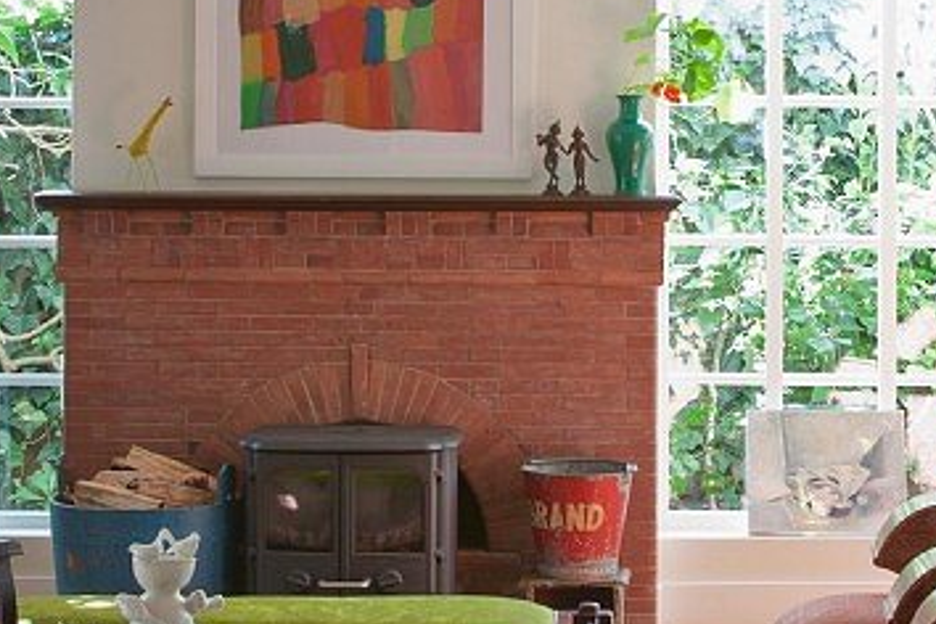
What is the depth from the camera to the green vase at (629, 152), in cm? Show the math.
Edge pixels: (625, 92), (633, 199)
Real span parallel to the image plane ≈ 31.5 cm
Span in pixels = √((633 − 625)² + (199 − 92)²) = 107 px
Focal length ≈ 2400 px
Distance from the camera = focal length × real span ÷ span in pixels = 2400 × 31.5 ÷ 107 = 706.5 cm
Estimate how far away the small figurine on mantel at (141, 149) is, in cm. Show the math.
Edge pixels: (166, 95), (141, 192)
Real span parallel to the image plane ≈ 30.1 cm
Span in pixels = √((166 − 141)² + (192 − 95)²) = 100 px
Distance from the camera = focal length × real span ÷ span in pixels = 2400 × 30.1 ÷ 100 = 722.4 cm
